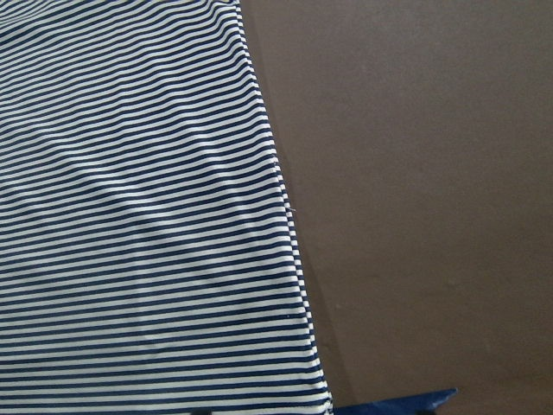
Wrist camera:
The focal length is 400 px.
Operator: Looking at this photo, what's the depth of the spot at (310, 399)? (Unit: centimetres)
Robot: Close to 22.5 cm.
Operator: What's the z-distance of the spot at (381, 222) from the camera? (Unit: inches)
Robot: Depth: 9.6 in.
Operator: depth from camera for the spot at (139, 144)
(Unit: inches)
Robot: Around 11.8 in.
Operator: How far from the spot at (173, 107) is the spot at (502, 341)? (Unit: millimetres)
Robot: 259 mm
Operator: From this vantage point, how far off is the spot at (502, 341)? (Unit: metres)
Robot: I'd say 0.215 m.
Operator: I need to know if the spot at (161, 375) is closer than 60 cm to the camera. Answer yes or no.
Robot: yes
